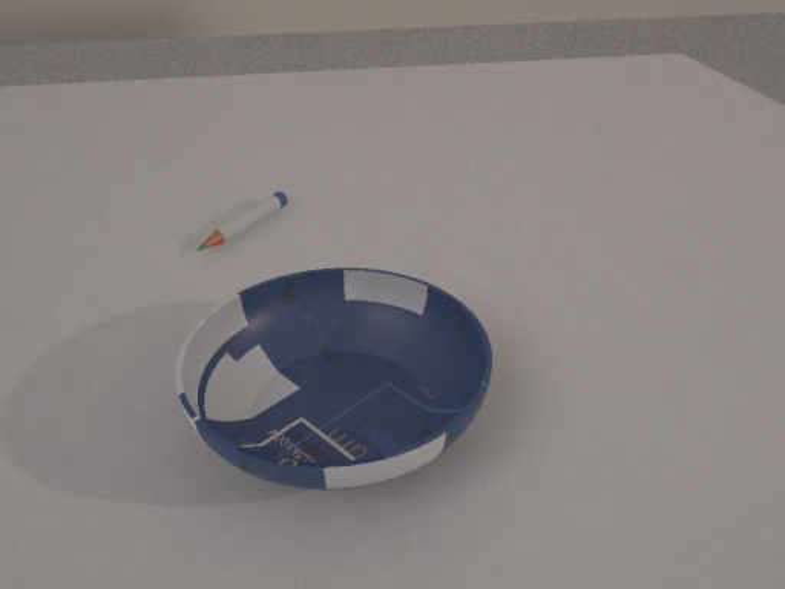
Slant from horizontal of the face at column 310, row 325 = 41°
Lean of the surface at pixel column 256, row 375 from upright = 58°
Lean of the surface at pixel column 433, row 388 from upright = 58°
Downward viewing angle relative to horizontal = 34°
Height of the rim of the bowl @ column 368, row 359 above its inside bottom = 3.6 cm
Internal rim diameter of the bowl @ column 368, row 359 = 13.8 cm
